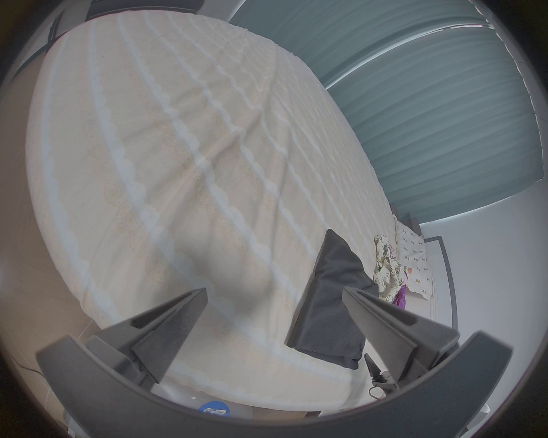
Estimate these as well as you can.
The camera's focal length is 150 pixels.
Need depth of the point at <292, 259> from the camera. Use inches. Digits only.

8.2

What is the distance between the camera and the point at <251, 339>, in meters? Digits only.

0.134

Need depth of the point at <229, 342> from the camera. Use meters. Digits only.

0.119

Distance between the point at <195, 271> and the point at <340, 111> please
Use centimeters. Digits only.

126.5

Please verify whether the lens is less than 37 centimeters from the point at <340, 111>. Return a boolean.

false

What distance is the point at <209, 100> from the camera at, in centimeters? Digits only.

17.4

